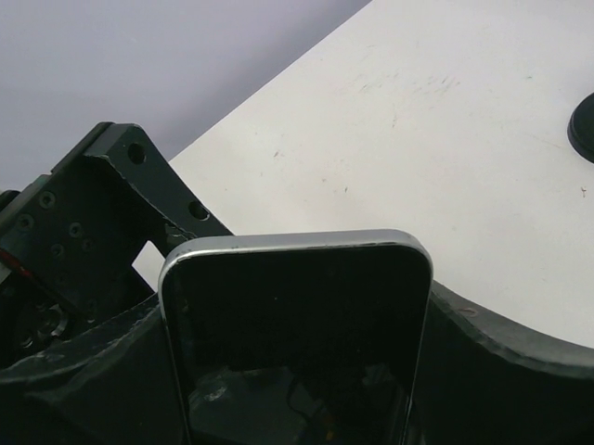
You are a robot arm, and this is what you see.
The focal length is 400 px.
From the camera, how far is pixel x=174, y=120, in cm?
70.2 centimetres

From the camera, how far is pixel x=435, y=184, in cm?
43.7 centimetres

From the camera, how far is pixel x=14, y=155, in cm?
61.5 centimetres

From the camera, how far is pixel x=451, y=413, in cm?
9.3 centimetres

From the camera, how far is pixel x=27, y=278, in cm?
12.9 centimetres

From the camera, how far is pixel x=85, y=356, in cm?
7.0 centimetres

